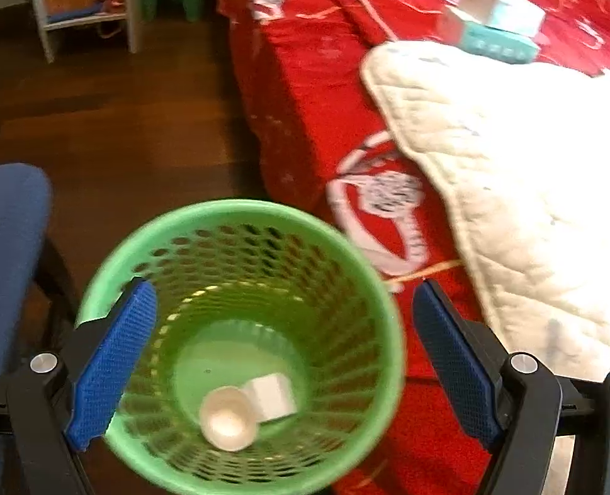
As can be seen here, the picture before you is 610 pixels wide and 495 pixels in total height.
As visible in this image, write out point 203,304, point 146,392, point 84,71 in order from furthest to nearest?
point 84,71 > point 203,304 > point 146,392

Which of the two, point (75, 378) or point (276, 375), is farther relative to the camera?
point (276, 375)

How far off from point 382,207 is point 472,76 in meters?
0.212

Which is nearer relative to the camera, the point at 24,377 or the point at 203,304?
the point at 24,377

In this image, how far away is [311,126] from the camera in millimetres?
460

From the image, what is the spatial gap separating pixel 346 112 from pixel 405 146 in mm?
104

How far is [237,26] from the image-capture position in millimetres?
815

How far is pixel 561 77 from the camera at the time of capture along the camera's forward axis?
48.7 centimetres

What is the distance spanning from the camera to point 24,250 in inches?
12.61

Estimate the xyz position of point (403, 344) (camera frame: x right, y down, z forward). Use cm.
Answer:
(8.3, 8.5, 31.9)

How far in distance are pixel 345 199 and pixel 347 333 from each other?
14.0cm

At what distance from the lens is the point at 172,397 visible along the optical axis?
46.5 cm

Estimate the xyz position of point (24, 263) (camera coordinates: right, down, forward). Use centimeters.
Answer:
(-27.8, 2.9, 31.6)

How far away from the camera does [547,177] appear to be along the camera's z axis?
31.8 centimetres

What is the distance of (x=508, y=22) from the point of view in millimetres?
458

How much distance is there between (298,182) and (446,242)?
0.250 m

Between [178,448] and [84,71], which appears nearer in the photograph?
[178,448]

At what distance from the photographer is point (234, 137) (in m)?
1.046

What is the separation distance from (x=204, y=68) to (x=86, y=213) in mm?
665

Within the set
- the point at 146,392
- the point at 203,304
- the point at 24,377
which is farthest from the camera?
the point at 203,304

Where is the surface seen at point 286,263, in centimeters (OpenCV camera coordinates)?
(-1.9, 1.8, 41.5)

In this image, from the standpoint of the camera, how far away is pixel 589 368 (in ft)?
0.724

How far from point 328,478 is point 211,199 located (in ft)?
2.532
